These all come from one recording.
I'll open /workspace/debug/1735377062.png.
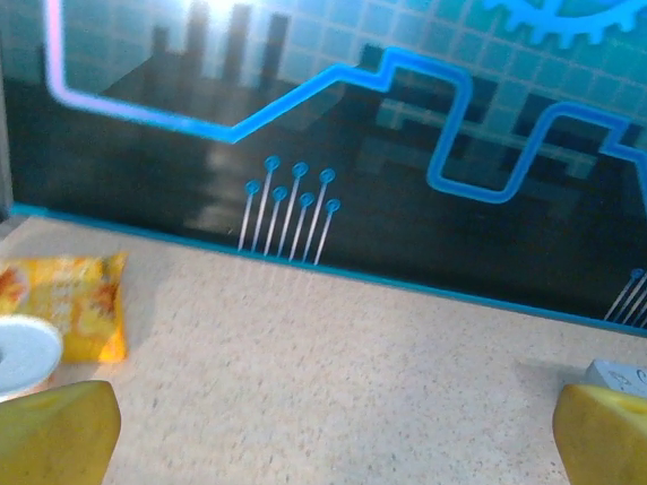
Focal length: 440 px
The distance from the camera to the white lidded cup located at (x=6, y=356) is 30.2 centimetres.
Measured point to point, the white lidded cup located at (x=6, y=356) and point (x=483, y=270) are 59.1 centimetres apart.
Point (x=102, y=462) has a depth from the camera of 8.9 centimetres.
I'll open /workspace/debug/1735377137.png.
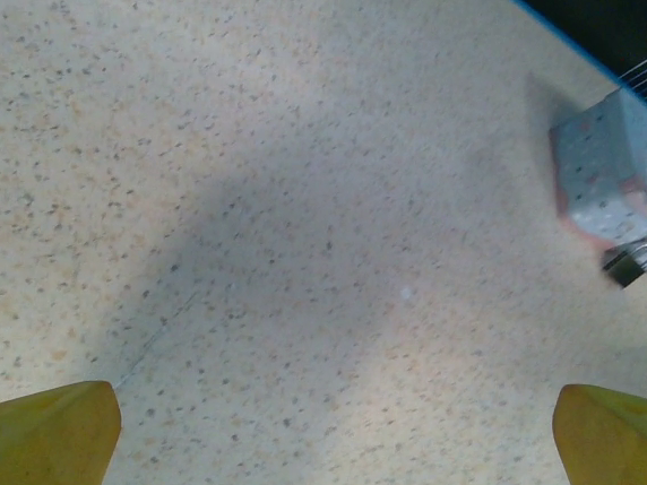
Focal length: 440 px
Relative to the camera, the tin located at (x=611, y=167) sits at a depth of 39.0 centimetres.
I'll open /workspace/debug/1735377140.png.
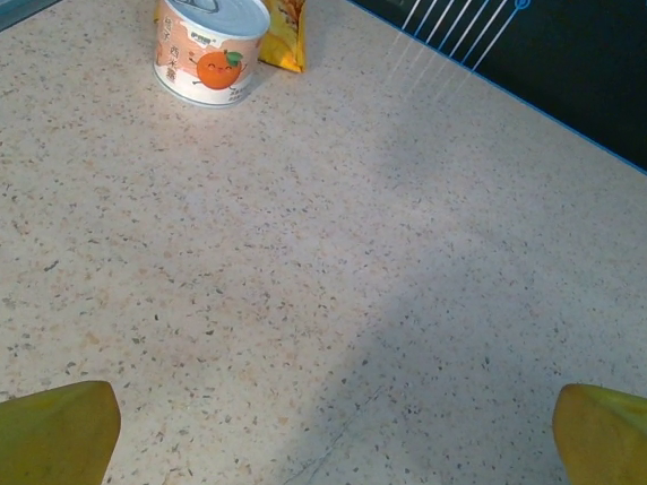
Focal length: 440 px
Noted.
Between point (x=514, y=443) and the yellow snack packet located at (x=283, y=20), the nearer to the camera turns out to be point (x=514, y=443).
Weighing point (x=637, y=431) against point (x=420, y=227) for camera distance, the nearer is point (x=637, y=431).
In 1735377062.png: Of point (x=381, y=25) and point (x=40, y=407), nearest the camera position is point (x=40, y=407).
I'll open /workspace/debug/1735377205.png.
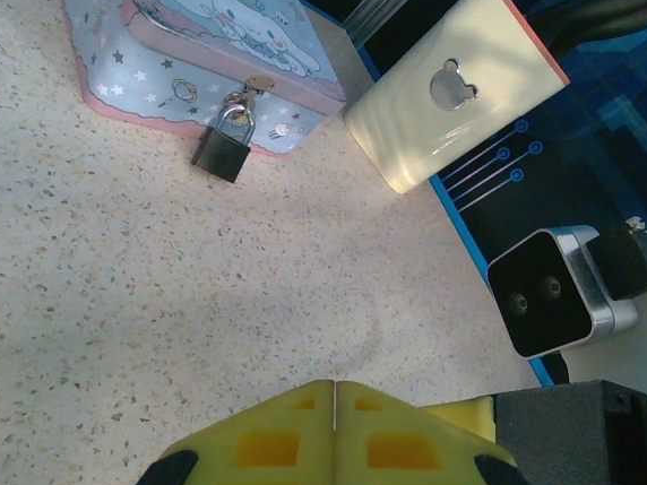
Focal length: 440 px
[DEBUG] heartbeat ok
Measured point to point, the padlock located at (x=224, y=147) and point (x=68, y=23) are 12.7 centimetres apart.
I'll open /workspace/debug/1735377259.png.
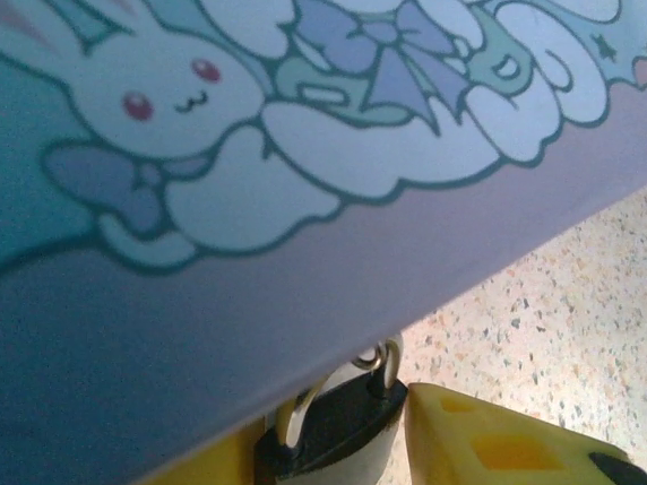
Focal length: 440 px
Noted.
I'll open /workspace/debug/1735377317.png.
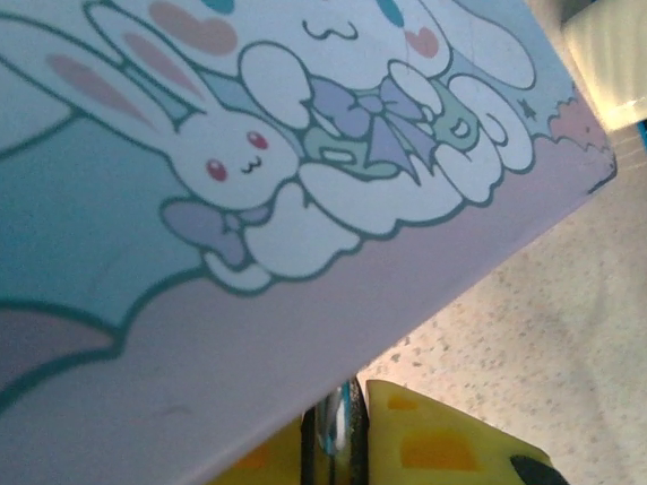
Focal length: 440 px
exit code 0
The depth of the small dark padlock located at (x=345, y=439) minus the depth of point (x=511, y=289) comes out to -17.0 centimetres.
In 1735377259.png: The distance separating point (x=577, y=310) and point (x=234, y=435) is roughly 14.4 centimetres.
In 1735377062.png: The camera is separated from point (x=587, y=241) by 65.1 centimetres.
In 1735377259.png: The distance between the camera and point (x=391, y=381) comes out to 9.0 centimetres.
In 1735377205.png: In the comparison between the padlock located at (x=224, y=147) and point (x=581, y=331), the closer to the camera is point (x=581, y=331).
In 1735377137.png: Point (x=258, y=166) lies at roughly 26.5 centimetres from the camera.
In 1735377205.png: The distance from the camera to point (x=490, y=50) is 40.8 centimetres.
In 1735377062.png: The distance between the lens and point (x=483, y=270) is 66.8 centimetres.
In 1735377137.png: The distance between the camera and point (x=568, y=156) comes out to 43.8 centimetres.
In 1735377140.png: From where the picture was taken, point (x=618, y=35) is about 52.7 centimetres away.
